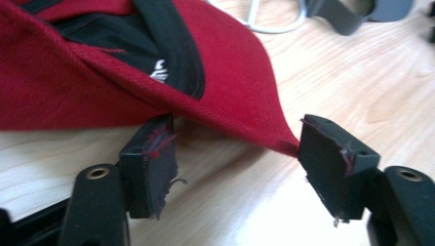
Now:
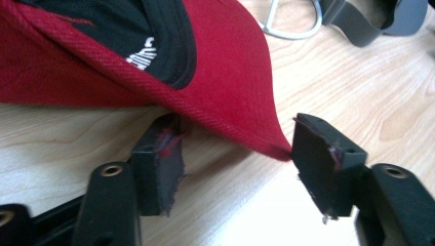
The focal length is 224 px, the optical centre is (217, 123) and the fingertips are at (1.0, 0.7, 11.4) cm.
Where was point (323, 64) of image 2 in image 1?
[307, 54]
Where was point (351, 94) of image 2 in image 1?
[336, 81]
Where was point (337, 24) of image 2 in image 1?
[321, 15]
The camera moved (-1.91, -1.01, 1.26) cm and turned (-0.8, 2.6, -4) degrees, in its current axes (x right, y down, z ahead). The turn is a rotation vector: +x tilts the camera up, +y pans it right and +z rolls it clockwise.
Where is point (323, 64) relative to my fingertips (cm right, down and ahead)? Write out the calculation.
In image 1: (307, 54)
Lens distortion: small
Without the rotation = (307, 54) rotated by (0.8, -2.6, 4) degrees = (300, 58)
Parallax in x = 300 − 323 = -23 px
Pixels from centre = 300 − 217 = 83 px
Depth = (focal length × move right − pixels from centre × move ahead) / parallax = (224 × (-1.91) − 83 × 1.26) / (-23) = (-427.84 − 104.58) / (-23) = -532.42 / (-23) = 23.1 cm
Right of the camera ≈ 11.1 cm
Down from the camera ≈ -6.2 cm
Offset = (right, down, depth) − fingertips = (11.1, -6.2, 23.1) − (1.0, 0.7, 11.4) = (10.1, -6.9, 11.7) cm
Would closing now pinch that exact spot? no
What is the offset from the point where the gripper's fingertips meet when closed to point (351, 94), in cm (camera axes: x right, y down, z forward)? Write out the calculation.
In image 1: (336, 81)
Lens distortion: small
Without the rotation = (336, 81) rotated by (0.8, -2.6, 4) degrees = (326, 87)
Parallax in x = 326 − 351 = -25 px
Pixels from centre = 326 − 217 = 109 px
Depth = (focal length × move right − pixels from centre × move ahead) / parallax = (224 × (-1.91) − 109 × 1.26) / (-25) = (-427.84 − 137.34) / (-25) = -565.18 / (-25) = 22.6 cm
Right of the camera ≈ 13.7 cm
Down from the camera ≈ -2.9 cm
Offset = (right, down, depth) − fingertips = (13.7, -2.9, 22.6) − (1.0, 0.7, 11.4) = (12.7, -3.6, 11.2) cm
Would closing now pinch that exact spot? no
